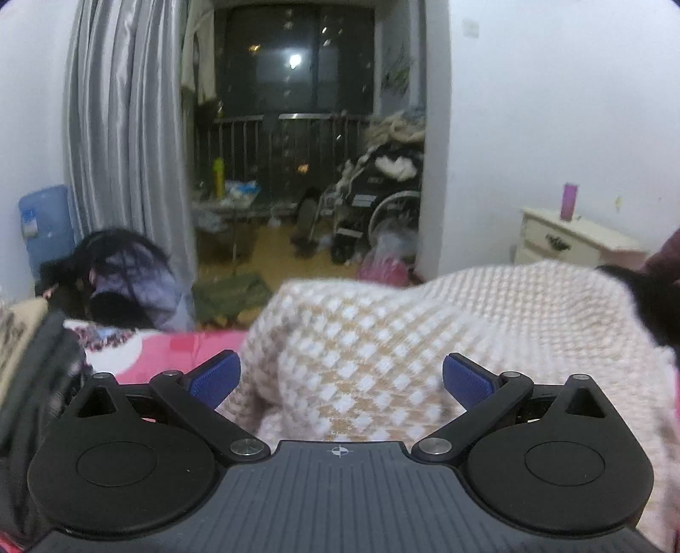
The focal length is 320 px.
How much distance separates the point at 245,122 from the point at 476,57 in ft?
6.643

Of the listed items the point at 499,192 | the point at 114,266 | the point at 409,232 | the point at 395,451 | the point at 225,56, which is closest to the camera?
the point at 395,451

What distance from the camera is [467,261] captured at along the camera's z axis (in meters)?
1.473

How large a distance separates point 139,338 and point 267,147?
2.535 m

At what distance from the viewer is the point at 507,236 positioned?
4.584ft

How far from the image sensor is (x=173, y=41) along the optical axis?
0.795m

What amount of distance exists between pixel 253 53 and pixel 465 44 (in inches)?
79.13

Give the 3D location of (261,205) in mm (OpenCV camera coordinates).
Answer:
(-732, -684, 2760)

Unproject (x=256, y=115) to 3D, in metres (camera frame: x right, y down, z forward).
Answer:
(-0.753, -1.459, 2.453)

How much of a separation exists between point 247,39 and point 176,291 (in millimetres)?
2555

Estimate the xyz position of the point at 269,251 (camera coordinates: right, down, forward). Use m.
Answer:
(-0.510, -0.205, 2.198)

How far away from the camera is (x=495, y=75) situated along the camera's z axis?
113.0 centimetres

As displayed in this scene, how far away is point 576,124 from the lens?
3.635ft

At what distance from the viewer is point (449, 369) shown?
0.132 metres

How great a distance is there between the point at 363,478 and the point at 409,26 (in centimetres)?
263.9

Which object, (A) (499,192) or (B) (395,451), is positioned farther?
(A) (499,192)

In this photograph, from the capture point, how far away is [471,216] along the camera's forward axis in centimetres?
138.9

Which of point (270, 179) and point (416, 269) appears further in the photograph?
point (270, 179)

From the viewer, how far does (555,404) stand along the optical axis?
2.76 inches

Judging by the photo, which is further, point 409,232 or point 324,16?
point 324,16

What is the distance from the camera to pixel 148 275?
79.4cm

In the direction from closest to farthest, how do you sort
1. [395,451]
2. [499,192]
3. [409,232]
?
[395,451] → [499,192] → [409,232]

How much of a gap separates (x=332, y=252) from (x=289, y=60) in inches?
74.00
